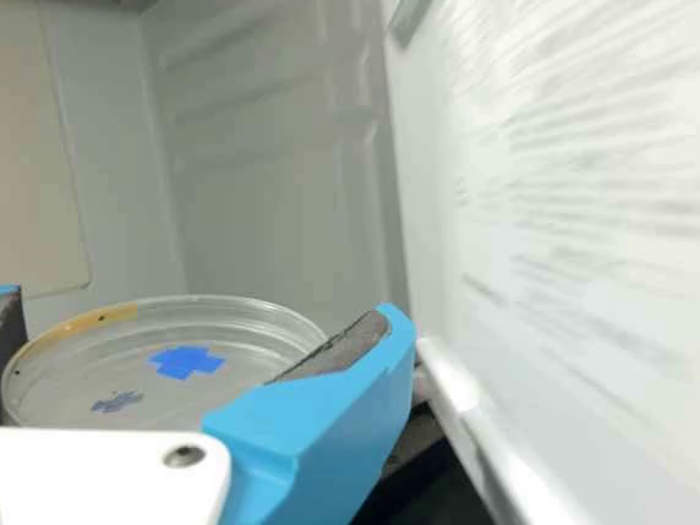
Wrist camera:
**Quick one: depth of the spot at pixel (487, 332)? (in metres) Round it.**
0.20

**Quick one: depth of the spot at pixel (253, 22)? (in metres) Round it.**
0.38

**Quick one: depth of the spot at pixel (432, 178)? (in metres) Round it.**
0.25

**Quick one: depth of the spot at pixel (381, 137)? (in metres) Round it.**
0.32

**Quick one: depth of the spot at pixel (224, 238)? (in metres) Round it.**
0.47

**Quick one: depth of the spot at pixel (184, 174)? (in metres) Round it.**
0.50

